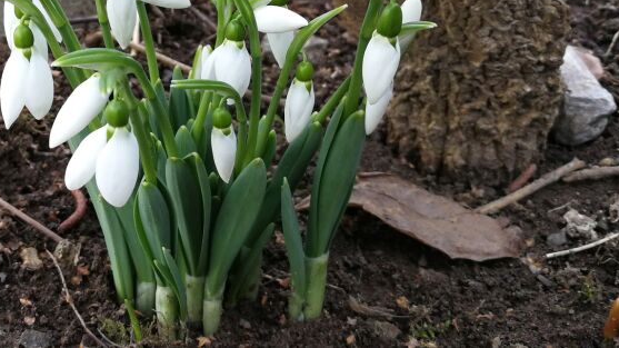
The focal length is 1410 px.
In this picture, how far from the camera is the cluster of snowdrops seen at x=200, y=122? Answer: about 436 millimetres
I need the width of the strap-shaped leaf seen at x=235, y=224. Answer: about 11 millimetres
Say the depth of the dry brown leaf seen at x=433, y=219. Answer: about 519 millimetres
How far is the strap-shaped leaf seen at x=235, y=224 from where the picture was taken? Answer: about 430 millimetres
